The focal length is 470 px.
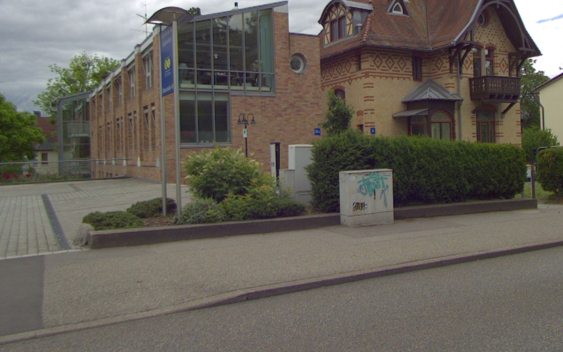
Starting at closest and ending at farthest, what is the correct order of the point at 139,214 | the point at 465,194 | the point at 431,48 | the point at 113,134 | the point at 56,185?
the point at 139,214
the point at 465,194
the point at 56,185
the point at 431,48
the point at 113,134

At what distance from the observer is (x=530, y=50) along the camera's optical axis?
2556 centimetres

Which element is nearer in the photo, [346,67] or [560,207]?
[560,207]

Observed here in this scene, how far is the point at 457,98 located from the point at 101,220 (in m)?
20.1

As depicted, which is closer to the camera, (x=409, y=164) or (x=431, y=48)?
(x=409, y=164)

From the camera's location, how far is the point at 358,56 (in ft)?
77.0

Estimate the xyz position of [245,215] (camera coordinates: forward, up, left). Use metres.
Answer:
(8.90, -0.71, 0.67)

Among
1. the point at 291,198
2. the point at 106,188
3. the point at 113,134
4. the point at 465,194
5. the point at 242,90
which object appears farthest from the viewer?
the point at 113,134

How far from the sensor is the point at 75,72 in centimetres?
6247

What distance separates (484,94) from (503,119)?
10.7 feet

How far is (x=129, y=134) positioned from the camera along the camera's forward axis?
2458 centimetres

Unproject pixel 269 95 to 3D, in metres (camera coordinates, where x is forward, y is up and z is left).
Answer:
(20.41, 3.40, 0.52)

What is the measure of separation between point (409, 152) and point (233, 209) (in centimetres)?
438

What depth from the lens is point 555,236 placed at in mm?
8254

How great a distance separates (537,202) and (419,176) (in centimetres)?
581

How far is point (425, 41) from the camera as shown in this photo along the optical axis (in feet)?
80.5

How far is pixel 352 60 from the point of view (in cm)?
2372

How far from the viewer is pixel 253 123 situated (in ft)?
66.0

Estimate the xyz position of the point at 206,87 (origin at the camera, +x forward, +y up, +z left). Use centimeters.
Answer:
(1931, 353, 310)

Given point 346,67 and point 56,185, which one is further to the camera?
point 346,67

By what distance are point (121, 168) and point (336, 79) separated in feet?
40.4

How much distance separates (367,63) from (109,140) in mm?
16718

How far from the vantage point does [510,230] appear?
8813 millimetres
